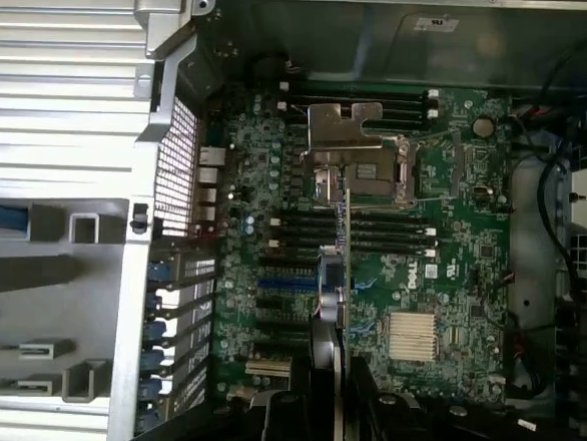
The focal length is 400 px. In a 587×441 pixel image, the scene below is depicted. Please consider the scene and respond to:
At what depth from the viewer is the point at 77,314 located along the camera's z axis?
1.372ft

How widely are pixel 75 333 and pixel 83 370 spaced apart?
4.3 cm

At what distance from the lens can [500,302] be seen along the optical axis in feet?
1.241

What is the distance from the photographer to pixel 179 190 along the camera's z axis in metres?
0.313

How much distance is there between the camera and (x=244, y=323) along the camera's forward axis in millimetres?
392

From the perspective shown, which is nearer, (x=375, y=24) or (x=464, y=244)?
(x=375, y=24)

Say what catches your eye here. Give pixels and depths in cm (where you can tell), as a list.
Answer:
- metal bracket (339,129)
- heatsink (411,335): 37.4 cm
- gpu (345,273)

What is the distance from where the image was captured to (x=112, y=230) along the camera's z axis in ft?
1.333

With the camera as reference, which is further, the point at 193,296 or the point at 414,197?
the point at 414,197

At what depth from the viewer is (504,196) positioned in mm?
383

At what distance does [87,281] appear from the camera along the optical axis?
1.379ft

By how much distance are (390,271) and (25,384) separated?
0.379 meters

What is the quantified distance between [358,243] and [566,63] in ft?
0.777

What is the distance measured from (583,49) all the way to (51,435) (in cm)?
61.4

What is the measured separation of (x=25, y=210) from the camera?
39.0 cm

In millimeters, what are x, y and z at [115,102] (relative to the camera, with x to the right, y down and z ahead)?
(-199, -132, 439)

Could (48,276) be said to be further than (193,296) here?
Yes

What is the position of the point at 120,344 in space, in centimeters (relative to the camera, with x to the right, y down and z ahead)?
(-10.7, 7.6, 24.4)
